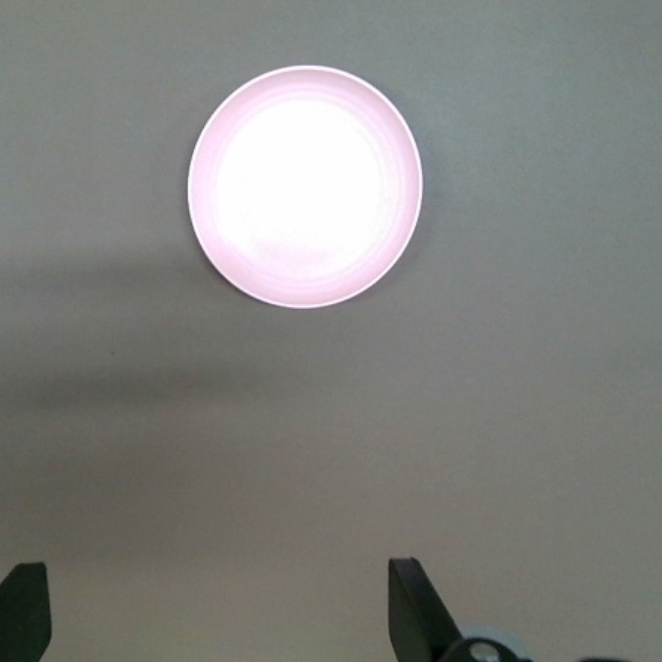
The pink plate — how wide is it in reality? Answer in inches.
roughly 7.8 inches
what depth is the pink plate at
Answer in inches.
roughly 19.5 inches
